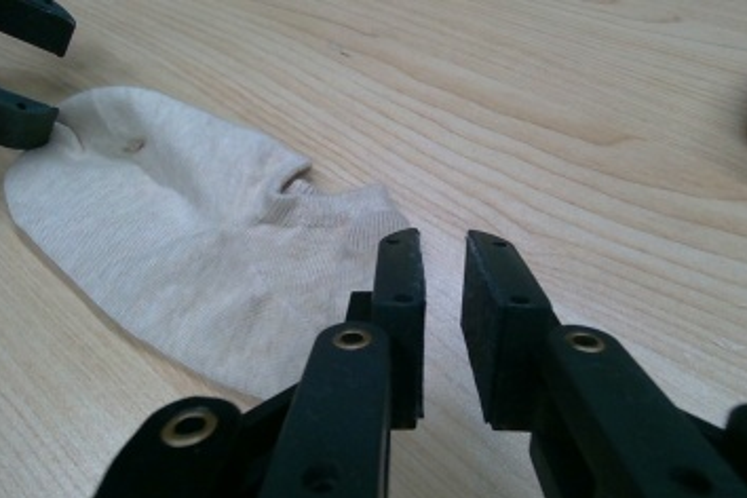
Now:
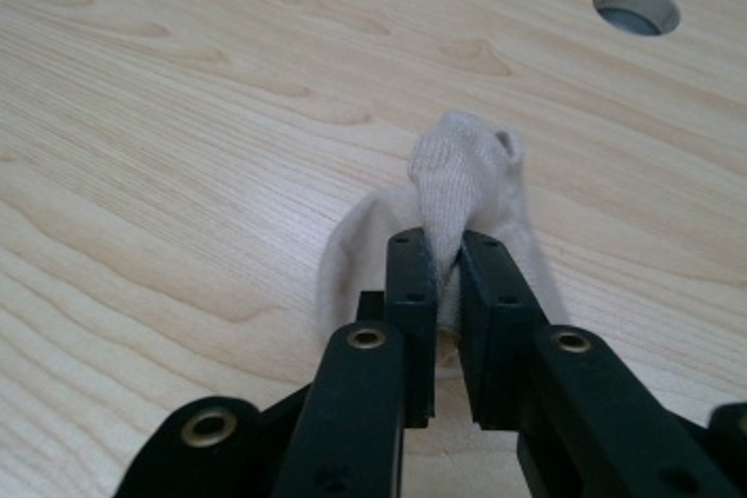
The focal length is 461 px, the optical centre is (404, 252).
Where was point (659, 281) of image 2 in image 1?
out of view
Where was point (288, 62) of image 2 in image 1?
out of view
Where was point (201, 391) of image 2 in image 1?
[581, 186]
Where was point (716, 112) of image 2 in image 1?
out of view
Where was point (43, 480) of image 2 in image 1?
[461, 230]
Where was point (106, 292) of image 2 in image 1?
[478, 117]
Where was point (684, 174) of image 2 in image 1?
out of view
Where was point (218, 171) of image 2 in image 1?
[550, 48]
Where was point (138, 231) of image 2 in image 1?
[493, 81]
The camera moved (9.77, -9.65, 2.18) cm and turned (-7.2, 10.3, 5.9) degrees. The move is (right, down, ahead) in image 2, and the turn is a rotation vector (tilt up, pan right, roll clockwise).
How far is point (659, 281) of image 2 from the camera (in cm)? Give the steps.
In image 1: out of view, so can't triangulate
Depth ~ 17.8 cm
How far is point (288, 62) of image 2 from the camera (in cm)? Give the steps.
In image 1: out of view, so can't triangulate
Depth ~ 22.5 cm
